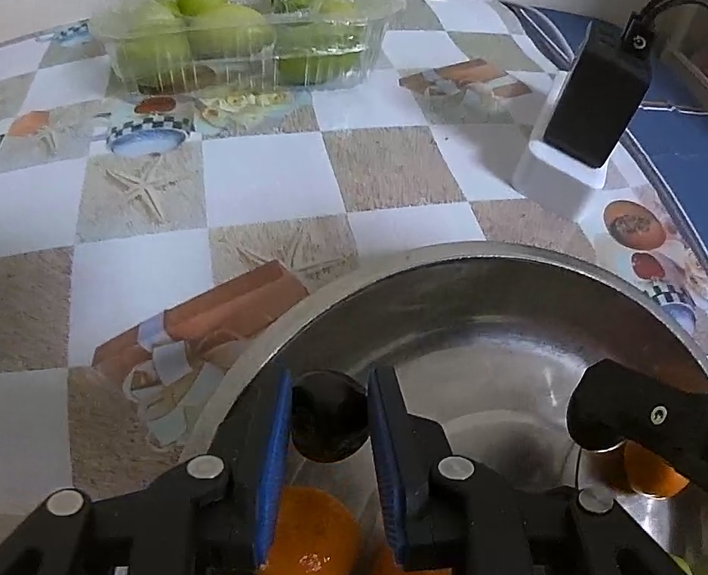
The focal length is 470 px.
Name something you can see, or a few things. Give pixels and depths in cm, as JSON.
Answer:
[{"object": "white box", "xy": [571, 182], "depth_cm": 22.5}, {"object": "dark fruit", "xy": [327, 417], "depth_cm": 12.2}, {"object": "steel bowl", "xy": [475, 308], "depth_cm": 18.8}]

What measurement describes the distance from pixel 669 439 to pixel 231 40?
0.27 m

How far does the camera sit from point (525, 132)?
27.8 centimetres

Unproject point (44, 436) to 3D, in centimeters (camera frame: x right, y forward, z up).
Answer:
(-12.1, 14.7, -6.2)

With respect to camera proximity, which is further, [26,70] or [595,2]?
[595,2]

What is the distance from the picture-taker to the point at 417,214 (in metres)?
0.23

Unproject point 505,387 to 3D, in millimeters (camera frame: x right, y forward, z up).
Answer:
(64, 185, -42)

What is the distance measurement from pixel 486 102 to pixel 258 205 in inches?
6.93

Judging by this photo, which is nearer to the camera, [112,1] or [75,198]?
[75,198]

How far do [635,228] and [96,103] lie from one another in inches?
13.74

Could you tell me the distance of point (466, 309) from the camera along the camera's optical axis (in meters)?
0.19

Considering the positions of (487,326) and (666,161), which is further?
(666,161)

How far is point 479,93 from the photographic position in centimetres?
29.3

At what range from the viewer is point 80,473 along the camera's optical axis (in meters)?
0.14

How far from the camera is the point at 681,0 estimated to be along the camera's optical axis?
0.477ft

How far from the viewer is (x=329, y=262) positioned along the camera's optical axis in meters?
0.21

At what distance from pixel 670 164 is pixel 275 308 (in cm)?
31.6

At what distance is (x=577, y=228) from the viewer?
0.24 metres
